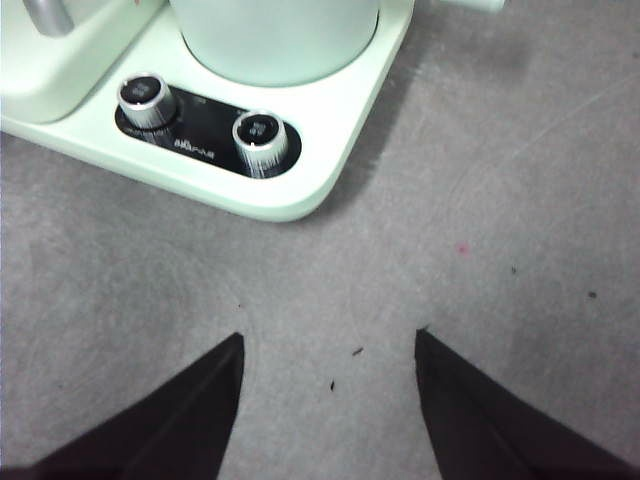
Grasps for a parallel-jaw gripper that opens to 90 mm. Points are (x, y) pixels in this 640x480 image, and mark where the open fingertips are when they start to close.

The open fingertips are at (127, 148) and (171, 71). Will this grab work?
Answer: Yes

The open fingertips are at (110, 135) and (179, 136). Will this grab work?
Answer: No

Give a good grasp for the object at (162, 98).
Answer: [[111, 124], [191, 93]]

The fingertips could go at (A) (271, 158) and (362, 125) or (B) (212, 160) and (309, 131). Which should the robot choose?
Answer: B

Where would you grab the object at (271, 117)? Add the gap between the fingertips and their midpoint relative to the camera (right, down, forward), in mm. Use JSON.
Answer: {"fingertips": [[220, 153], [302, 137]], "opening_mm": 55, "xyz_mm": [-43, -62, 297]}

